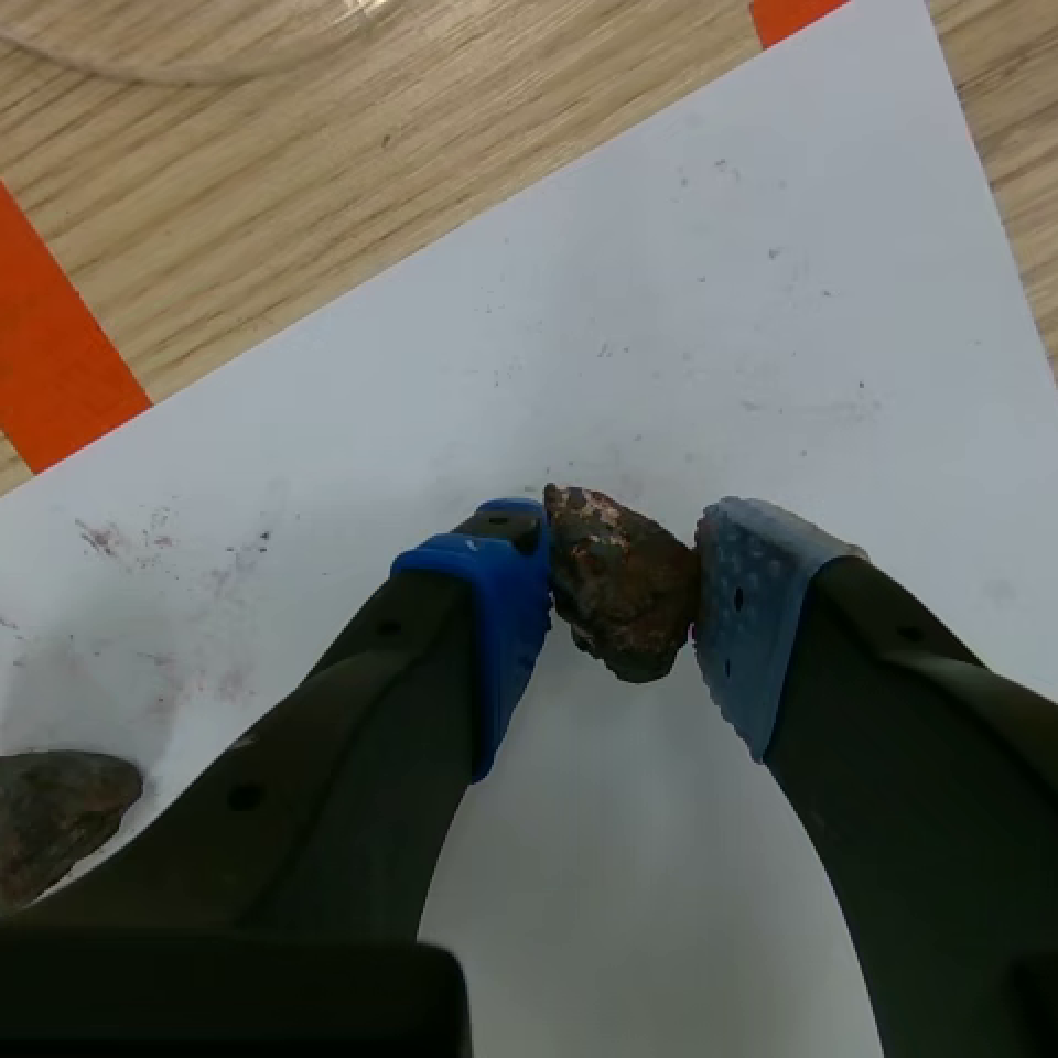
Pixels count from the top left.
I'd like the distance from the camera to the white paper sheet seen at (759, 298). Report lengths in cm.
12.4 cm.
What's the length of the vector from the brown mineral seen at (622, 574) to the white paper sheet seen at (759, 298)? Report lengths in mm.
45 mm.
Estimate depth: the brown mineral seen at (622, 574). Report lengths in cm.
13.1 cm.
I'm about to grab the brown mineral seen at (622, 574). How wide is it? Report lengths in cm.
2.3 cm.
